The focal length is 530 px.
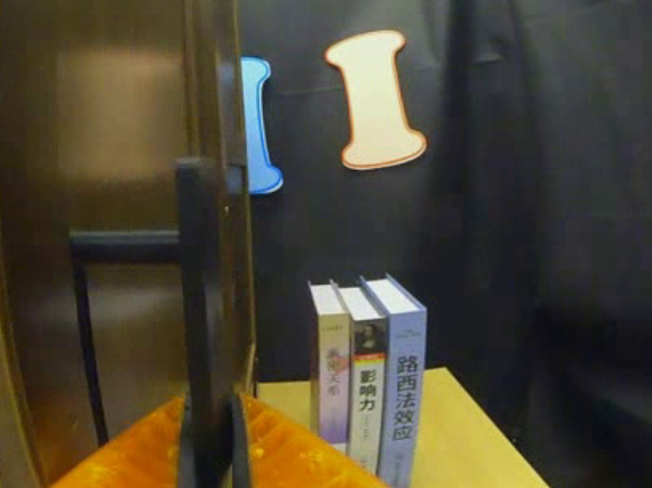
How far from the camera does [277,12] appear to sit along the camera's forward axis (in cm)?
95.0

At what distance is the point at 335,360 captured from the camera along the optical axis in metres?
0.486

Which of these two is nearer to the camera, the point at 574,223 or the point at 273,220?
the point at 574,223

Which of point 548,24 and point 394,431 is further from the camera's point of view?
point 548,24

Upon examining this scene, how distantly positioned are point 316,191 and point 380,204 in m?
0.128

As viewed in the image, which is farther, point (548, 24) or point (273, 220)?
point (273, 220)

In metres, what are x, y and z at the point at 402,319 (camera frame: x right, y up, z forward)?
(0.069, -0.076, 0.448)

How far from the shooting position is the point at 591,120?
0.736m

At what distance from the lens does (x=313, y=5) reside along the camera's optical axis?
3.116 ft

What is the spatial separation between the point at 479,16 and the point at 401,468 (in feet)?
2.973

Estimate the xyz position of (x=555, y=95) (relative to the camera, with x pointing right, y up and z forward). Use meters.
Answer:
(0.407, 0.266, 0.790)

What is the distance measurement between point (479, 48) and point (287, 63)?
0.394 m

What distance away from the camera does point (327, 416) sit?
0.495 metres

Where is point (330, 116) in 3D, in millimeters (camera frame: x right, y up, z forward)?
(15, 280, 971)

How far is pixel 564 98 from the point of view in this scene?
30.42 inches

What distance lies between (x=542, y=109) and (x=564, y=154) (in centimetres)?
10.1

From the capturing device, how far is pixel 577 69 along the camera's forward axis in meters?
0.738

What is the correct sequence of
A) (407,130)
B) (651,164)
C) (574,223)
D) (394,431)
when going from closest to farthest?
1. (394,431)
2. (651,164)
3. (574,223)
4. (407,130)

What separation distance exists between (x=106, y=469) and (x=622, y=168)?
0.804 meters

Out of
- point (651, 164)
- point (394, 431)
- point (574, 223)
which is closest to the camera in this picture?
point (394, 431)

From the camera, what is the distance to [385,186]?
988mm

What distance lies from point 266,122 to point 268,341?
1.637 feet

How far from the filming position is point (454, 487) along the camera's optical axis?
493 millimetres
